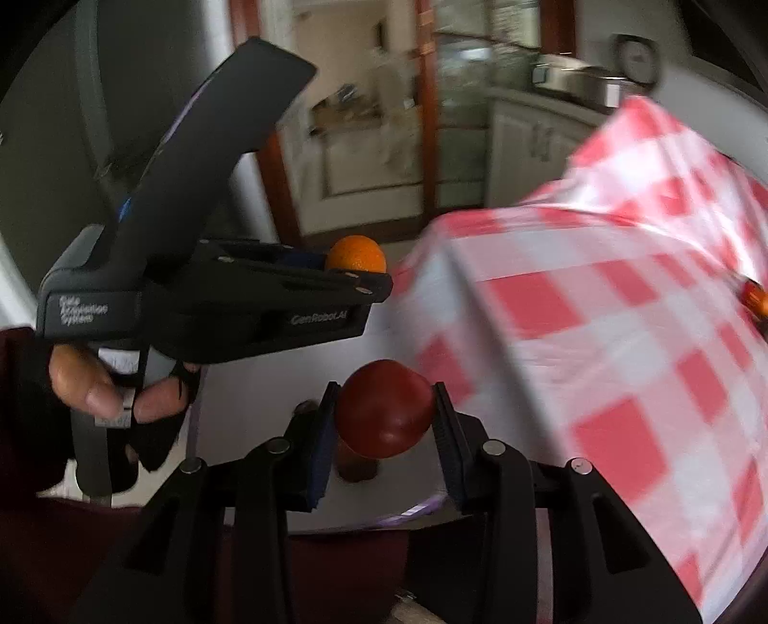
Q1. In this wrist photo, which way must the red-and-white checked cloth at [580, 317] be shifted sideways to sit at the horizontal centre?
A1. Left.

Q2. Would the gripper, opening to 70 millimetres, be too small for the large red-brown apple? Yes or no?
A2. No.

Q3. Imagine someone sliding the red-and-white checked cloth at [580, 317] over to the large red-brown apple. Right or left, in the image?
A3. Left.

